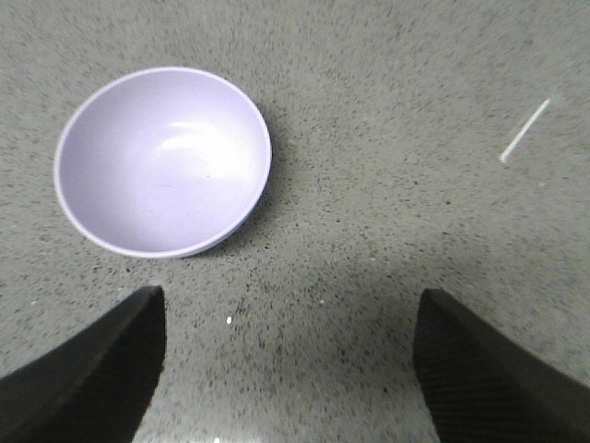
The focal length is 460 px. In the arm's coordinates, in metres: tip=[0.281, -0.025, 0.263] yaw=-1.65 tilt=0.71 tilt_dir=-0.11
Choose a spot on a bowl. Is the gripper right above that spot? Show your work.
Bowl: at (162, 156)
Spot straight below the gripper: (279, 350)
Error right in the picture ≈ -0.089 m
Error up in the picture ≈ 0.136 m
Picture right, in the arm's axes = (cos(yaw), sin(yaw)) = (cos(-1.65), sin(-1.65)) = (-0.079, -0.997)
Picture up, in the arm's axes = (-sin(yaw), cos(yaw)) = (0.997, -0.079)
Move = error right × picture right + error up × picture up = -0.089 × (-0.079, -0.997) + 0.136 × (0.997, -0.079) = (0.143, 0.078) m
New position = tip + move = (0.281, -0.025) + (0.143, 0.078) = (0.424, 0.053) m
Length of the move = √(0.143² + 0.078²) = 0.163 m
Lined up (within 0.02 m)? 0.163 ≥ 0.02, so no
